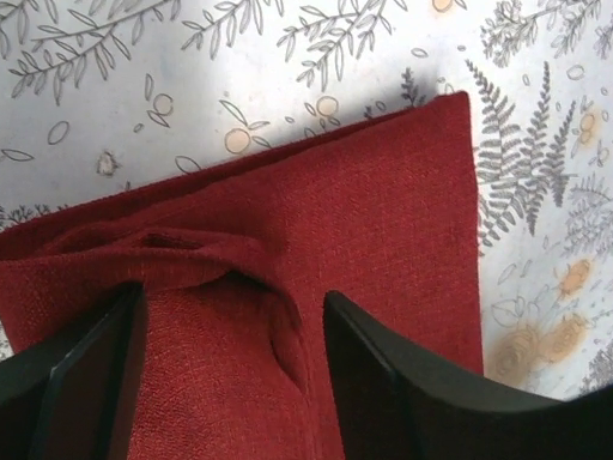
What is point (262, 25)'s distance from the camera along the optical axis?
0.152 m

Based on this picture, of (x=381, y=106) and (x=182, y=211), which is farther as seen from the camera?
(x=381, y=106)

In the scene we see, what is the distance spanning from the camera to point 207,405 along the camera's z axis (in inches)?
6.27

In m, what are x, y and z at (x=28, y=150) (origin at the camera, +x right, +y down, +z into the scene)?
(-0.074, -0.021, 0.129)

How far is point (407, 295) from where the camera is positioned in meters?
0.205

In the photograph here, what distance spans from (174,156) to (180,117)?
0.011 m

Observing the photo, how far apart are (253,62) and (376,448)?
112 mm

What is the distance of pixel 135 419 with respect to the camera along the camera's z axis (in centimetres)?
14.9

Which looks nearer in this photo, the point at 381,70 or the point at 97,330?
the point at 97,330

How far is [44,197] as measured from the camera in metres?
0.135

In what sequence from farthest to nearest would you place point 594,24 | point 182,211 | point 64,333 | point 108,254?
point 594,24 > point 182,211 > point 108,254 > point 64,333

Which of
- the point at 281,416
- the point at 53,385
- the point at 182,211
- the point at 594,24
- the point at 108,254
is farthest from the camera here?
the point at 594,24

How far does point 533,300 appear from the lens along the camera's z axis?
0.899ft

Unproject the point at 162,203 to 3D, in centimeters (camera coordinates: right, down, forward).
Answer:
(-4.3, -0.8, 15.0)

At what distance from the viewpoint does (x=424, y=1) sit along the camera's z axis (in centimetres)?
18.0

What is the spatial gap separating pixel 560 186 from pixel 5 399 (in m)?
0.250

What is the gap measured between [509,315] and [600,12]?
140 mm

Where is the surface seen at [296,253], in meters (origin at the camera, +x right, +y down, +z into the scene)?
(-0.004, 0.008, 0.172)

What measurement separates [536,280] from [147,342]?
0.202m

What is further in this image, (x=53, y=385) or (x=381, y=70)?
(x=381, y=70)

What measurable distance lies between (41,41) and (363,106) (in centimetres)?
10.4

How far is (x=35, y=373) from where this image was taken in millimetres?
79

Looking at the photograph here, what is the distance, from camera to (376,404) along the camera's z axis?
0.301 feet
